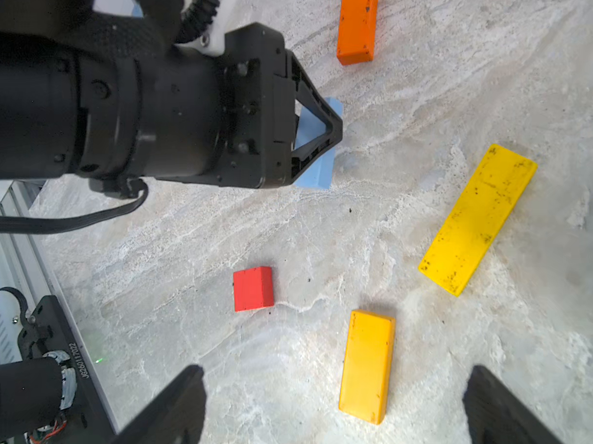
grip width for the amber block seen at (366, 367):
1.2 in
approx. length of the yellow block seen at (478, 217):
3.5 in
the orange block seen at (359, 7) distance from lens:
10.7 in
